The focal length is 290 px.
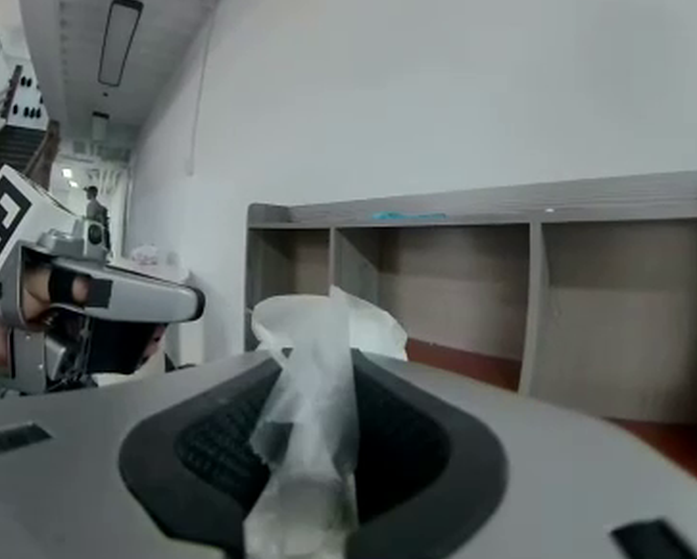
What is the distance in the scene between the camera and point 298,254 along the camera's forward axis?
769 mm

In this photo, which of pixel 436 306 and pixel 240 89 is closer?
pixel 436 306

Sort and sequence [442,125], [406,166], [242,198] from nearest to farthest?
1. [442,125]
2. [406,166]
3. [242,198]

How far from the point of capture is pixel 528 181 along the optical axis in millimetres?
389

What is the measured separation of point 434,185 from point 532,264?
260 millimetres

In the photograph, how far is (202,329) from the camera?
1318 mm

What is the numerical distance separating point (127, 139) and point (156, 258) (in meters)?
3.897

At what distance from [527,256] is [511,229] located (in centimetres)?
4.7

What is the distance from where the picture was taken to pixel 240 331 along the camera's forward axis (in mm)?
1033

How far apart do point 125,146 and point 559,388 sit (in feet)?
19.122

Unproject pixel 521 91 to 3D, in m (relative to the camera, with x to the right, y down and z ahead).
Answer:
(0.287, -0.284, 0.365)

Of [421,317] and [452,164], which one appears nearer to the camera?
[452,164]

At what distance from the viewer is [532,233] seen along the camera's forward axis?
11.28 inches

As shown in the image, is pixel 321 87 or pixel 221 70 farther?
pixel 221 70

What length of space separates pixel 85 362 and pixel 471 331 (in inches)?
19.84

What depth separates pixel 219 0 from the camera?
128.1 cm

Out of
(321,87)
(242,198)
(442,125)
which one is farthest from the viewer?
(242,198)

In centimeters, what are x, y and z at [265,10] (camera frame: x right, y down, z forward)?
(-34.5, -112.1, 86.1)

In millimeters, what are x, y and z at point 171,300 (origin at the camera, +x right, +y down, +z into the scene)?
(-121, 19, 183)

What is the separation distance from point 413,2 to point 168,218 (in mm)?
1978

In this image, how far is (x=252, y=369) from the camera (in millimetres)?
97

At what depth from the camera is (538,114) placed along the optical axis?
35.7cm

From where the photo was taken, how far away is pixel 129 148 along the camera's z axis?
12.697 ft
